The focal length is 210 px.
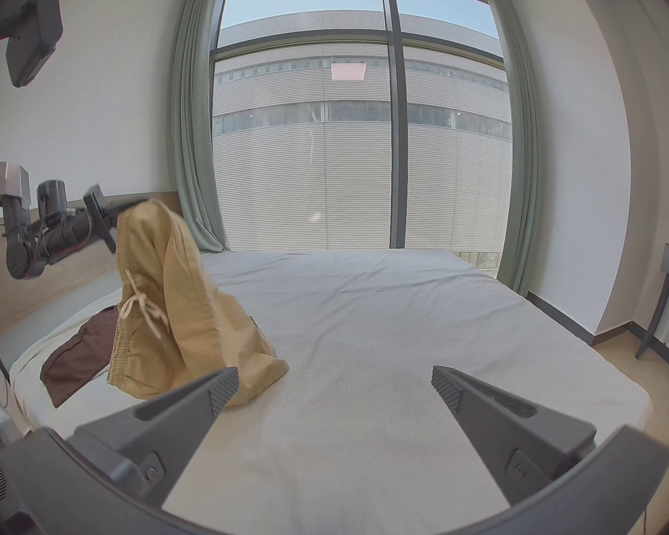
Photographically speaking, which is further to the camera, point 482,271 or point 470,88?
point 470,88

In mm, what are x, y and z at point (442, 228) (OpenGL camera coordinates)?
(817, 291, -1469)

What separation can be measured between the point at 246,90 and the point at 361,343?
6.071 feet

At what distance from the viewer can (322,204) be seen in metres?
1.51

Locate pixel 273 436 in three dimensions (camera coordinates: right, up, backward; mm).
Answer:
(-102, -285, -286)

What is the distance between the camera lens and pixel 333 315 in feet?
2.13

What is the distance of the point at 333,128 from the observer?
1343 mm

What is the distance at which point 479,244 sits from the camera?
4.913ft

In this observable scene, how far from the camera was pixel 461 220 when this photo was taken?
144.7 centimetres

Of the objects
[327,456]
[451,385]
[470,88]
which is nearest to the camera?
[451,385]

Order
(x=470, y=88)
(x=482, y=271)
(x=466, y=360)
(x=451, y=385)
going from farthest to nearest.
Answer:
1. (x=470, y=88)
2. (x=482, y=271)
3. (x=466, y=360)
4. (x=451, y=385)

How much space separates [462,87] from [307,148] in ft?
4.34

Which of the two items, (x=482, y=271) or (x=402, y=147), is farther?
(x=402, y=147)

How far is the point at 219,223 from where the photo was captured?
1397 mm

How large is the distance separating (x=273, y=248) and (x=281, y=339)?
1.16m

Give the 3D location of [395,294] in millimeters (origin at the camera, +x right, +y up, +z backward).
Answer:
(232, -103, -782)

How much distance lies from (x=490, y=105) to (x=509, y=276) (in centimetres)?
139.1

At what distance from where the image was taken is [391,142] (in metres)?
1.35

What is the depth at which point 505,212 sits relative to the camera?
4.599 feet

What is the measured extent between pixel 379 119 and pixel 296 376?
1.65 meters

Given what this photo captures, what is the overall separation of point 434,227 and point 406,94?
976 mm

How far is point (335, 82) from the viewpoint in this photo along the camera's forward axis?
1227mm

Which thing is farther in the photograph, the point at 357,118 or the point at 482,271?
the point at 357,118
